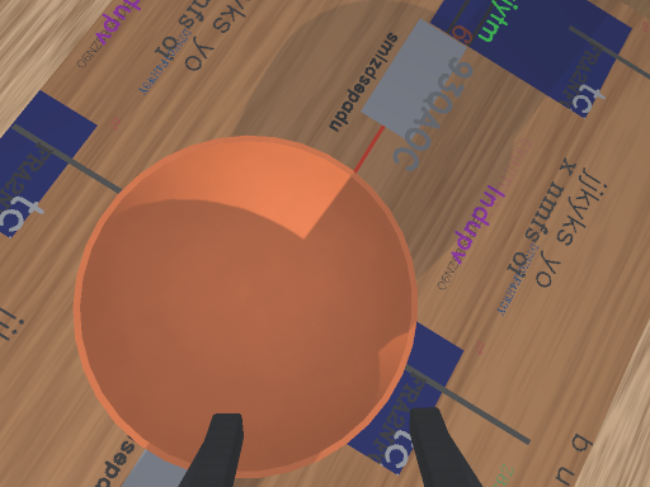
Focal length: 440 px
What planar move lines the claw up with the point at <498, 198>, no forward motion? Give it in cm.
Right 12 centimetres, then up 1 centimetre.

sideways + vertical offset from gripper axis to the point at <24, 474>
Give it in cm.
Left 16 centimetres, then down 13 centimetres.

In the image seen by the wrist camera, must the arm shift upward or downward to aim at the point at <524, 1>?
Up.

Estimate how much forward motion is left before the fingertips draw level with the bowl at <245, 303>. Give it in cm.
About 16 centimetres.

Along the approach vector, what's the offset from the TCP to the point at <498, 198>? Give it in cm.
About 20 centimetres.

